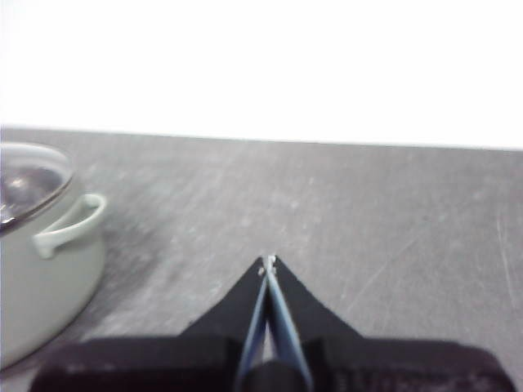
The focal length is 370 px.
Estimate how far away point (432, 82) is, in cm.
68.9
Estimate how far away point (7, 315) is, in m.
0.293
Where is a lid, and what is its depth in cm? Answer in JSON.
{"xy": [35, 171], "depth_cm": 42.0}
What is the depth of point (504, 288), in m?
0.393
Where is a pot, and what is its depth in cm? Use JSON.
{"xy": [53, 255], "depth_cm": 31.6}
